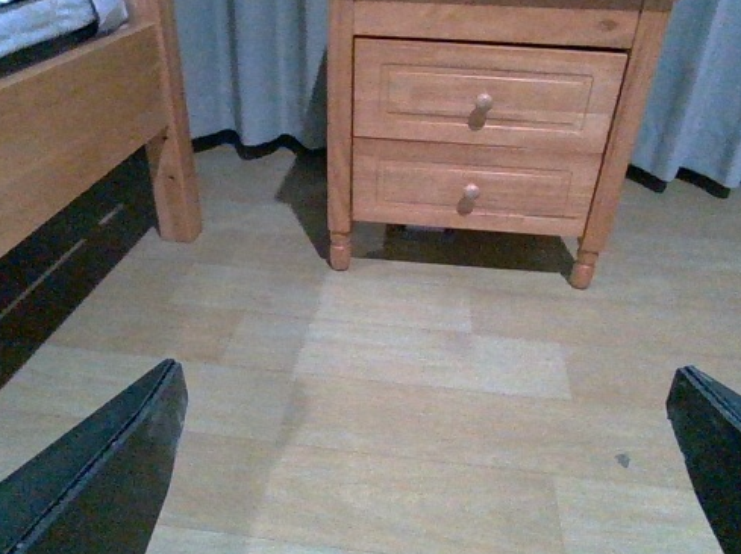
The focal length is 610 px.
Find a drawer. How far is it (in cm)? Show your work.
Pixel: (420, 91)
Edges: (355, 88), (615, 103)
Apparent span = √((615 - 355)² + (103 - 88)²) = 260 px
Real span ≈ 36.8 cm
Distance = focal length × real span / apparent span = 610 × 36.8 / 260 = 86.3 cm
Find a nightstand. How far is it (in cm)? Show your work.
Pixel: (490, 68)
Edges: (329, 105), (638, 122)
Apparent span = √((638 - 329)² + (122 - 105)²) = 309 px
Real span ≈ 44.0 cm
Distance = focal length × real span / apparent span = 610 × 44.0 / 309 = 86.9 cm
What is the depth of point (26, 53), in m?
0.679
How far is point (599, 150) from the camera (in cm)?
88.2
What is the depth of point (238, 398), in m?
0.776
